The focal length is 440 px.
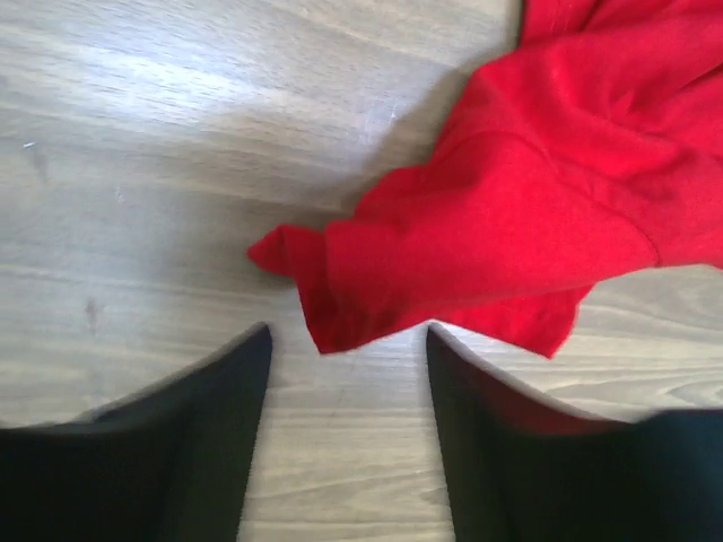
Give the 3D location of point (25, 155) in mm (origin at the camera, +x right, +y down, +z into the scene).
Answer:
(-116, -41, 149)

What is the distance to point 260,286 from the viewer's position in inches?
7.32

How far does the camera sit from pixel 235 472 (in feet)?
0.354

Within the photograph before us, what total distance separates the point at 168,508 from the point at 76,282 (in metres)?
0.125

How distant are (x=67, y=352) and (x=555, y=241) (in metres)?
0.187

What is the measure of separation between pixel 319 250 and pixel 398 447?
0.130m

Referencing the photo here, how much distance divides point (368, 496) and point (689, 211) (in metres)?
0.205

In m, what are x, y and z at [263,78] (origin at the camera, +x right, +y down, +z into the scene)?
(-0.037, -0.074, 0.164)

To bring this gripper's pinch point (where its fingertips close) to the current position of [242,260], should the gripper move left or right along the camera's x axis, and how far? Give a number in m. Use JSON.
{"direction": "left", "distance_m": 0.044}

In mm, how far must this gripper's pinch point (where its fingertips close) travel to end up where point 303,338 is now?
54

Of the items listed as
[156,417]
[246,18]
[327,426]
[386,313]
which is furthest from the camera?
[327,426]

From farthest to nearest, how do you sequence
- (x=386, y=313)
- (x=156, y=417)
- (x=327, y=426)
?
(x=327, y=426)
(x=386, y=313)
(x=156, y=417)

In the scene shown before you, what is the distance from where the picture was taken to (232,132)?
0.544 ft

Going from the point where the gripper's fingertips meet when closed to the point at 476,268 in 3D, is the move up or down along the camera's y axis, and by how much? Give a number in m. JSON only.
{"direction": "up", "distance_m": 0.021}

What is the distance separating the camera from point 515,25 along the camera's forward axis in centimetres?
18.5

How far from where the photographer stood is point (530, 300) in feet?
0.723

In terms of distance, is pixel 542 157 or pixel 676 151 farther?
pixel 676 151

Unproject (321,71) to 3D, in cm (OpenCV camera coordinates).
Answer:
(-1.7, -7.9, 16.9)

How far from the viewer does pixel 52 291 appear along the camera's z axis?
0.537ft

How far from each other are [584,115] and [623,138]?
2.0 cm

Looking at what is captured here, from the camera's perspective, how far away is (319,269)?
153mm

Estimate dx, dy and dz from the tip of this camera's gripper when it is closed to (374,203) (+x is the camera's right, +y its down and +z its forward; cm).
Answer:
(1.0, -4.4, 0.7)

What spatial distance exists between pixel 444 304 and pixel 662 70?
0.140m

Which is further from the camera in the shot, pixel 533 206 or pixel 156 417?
pixel 533 206

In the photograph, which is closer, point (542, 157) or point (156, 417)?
point (156, 417)

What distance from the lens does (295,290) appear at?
0.626 feet

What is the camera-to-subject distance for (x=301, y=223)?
0.183 m
